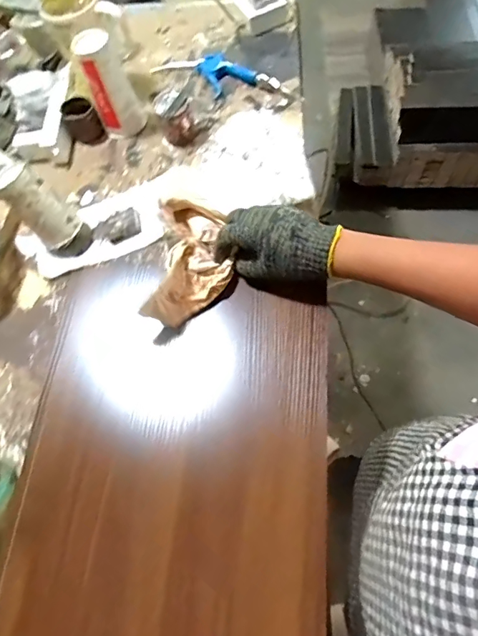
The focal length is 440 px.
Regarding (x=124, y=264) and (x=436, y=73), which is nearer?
(x=124, y=264)

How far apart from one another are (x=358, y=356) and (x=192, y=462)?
1105 millimetres

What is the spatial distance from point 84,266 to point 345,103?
1598 millimetres

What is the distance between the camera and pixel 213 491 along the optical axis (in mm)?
506

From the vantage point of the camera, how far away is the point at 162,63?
0.98m

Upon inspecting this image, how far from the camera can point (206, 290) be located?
0.55 metres

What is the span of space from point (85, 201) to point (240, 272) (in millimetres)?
434

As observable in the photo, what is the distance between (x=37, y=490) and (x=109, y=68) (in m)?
0.71

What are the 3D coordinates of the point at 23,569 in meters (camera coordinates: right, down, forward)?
(-0.217, 0.255, 0.450)

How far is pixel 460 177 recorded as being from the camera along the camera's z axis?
1.64 meters

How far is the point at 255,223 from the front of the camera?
1.656 ft

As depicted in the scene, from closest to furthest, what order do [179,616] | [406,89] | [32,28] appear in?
1. [179,616]
2. [32,28]
3. [406,89]

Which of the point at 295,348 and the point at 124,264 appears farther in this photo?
the point at 124,264

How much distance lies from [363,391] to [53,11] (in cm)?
130.0

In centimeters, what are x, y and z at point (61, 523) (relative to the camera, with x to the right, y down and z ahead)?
(-18.8, 21.7, 47.0)

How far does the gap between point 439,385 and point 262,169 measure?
113.3cm

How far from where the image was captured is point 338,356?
1487 mm

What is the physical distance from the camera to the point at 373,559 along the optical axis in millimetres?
339

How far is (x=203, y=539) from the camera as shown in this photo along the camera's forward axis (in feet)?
1.58

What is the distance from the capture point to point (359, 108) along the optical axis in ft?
5.76

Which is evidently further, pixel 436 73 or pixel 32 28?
pixel 436 73

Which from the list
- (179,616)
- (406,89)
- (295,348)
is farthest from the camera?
(406,89)

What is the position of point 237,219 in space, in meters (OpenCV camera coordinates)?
(-0.002, -0.117, 0.526)
